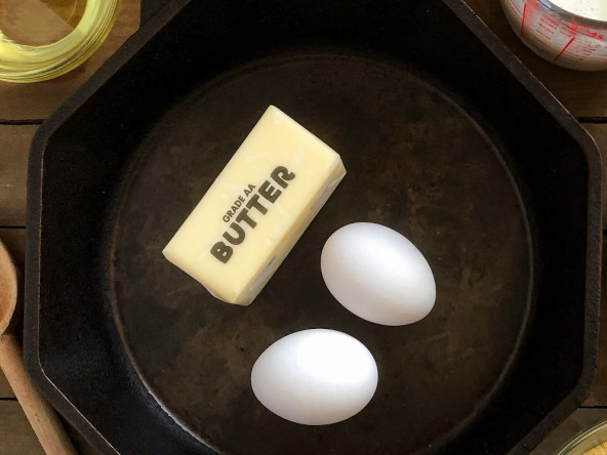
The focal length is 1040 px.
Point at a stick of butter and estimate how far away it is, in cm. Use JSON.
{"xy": [256, 209], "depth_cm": 45.3}
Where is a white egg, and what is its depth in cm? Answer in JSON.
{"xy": [315, 376], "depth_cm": 44.1}
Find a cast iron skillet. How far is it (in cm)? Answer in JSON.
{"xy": [438, 369], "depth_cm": 48.0}
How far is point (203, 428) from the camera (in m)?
0.485
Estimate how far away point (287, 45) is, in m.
0.489
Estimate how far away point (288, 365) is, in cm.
44.4
